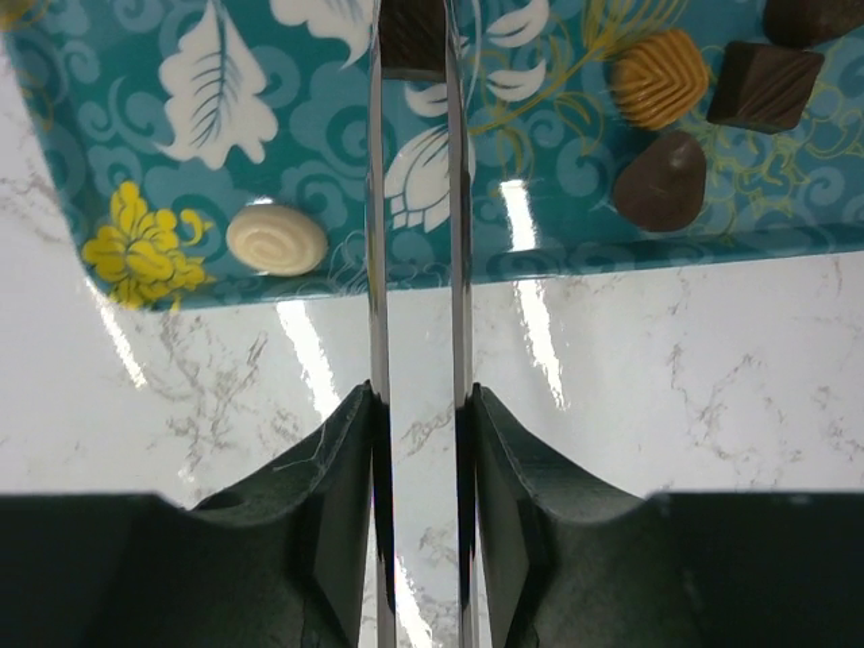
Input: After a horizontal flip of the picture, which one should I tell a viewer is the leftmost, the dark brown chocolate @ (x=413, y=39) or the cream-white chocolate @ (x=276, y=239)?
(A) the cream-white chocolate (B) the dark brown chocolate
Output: B
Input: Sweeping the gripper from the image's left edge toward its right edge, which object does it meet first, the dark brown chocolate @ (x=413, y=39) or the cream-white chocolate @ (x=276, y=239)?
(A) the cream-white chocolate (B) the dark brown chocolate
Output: A
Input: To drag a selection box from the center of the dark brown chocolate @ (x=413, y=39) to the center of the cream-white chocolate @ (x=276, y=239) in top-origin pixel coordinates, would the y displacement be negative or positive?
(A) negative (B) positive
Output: B
